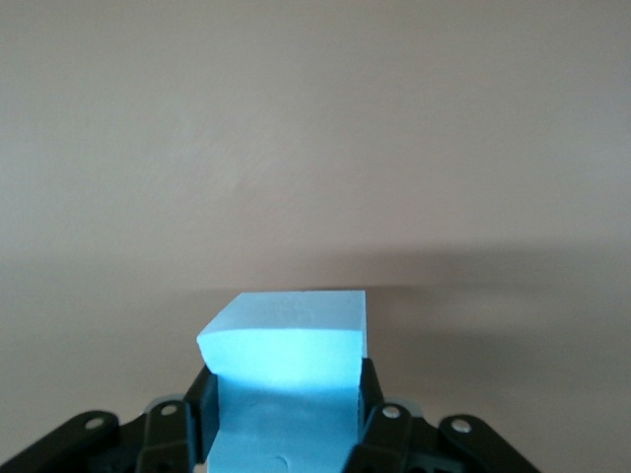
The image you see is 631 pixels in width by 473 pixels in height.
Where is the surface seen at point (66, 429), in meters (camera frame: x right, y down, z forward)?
(-0.069, 0.052, 0.103)

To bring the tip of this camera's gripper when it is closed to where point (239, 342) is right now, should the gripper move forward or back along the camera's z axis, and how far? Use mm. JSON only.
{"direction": "back", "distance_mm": 26}

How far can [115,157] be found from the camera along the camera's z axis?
260 millimetres

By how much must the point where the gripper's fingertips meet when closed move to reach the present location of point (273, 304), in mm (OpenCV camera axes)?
(-8, -31, 2)

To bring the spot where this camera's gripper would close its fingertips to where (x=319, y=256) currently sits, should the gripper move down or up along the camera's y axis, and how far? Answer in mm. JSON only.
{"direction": "up", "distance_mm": 47}

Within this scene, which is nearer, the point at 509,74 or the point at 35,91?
the point at 509,74

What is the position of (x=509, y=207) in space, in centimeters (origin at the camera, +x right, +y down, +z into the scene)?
(12.4, -2.0, 24.5)

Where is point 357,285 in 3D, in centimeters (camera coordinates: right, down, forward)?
(2.6, 3.2, 25.7)

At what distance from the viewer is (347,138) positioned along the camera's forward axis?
25.0cm

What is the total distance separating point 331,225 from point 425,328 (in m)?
0.094

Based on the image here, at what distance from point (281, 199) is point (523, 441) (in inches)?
9.13

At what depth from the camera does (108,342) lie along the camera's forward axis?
0.272m

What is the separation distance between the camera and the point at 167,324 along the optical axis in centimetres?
26.7

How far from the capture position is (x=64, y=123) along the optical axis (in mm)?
261

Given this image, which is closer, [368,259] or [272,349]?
[272,349]

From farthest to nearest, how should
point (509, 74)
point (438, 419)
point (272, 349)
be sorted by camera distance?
1. point (438, 419)
2. point (509, 74)
3. point (272, 349)

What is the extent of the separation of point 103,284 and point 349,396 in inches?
8.27

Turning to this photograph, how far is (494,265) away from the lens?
9.81 inches

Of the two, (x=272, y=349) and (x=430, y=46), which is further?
(x=430, y=46)

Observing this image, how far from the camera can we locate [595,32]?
0.233 meters

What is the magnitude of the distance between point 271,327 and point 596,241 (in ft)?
0.735

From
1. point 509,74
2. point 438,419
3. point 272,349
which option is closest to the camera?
point 272,349

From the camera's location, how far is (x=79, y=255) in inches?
10.57

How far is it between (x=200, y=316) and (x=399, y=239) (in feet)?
0.480

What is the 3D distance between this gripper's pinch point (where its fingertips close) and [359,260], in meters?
0.109

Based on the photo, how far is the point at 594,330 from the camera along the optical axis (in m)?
0.247

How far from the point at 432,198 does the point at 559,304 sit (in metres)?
0.109
